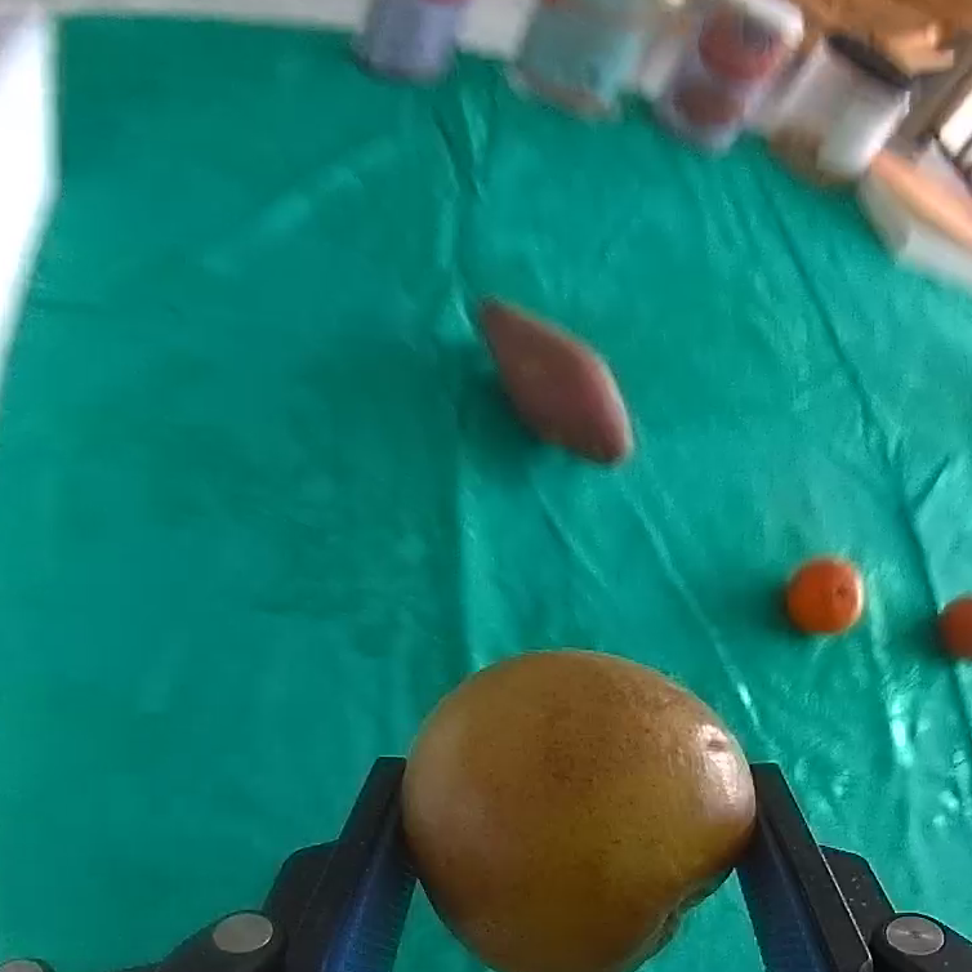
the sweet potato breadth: 39 millimeters
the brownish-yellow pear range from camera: 88 millimeters
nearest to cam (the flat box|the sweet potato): the sweet potato
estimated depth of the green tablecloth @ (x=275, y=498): 263 millimeters
